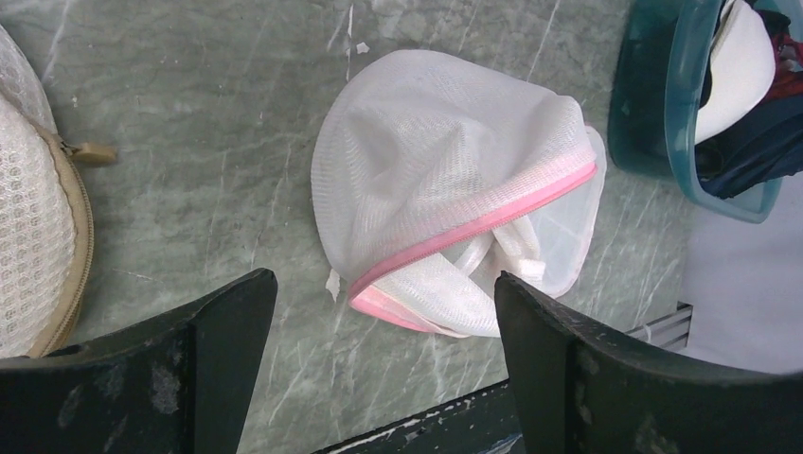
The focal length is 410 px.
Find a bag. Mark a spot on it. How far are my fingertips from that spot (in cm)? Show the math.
Where the fingertips would meet: at (383, 277), depth ≈ 14.9 cm
Bag: at (458, 186), depth ≈ 16.0 cm
Ahead = object depth - fingertip depth = 16.0 - 14.9 = 1.1 cm
Right of the fingertips ≈ 2.9 cm
Down from the fingertips ≈ -3.4 cm
Total distance = √(ahead² + right² + down²) = √(1.1² + 2.9² + (-3.4)²) = 4.6 cm
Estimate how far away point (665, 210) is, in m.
0.537
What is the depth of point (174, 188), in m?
0.192
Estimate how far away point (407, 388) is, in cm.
30.5
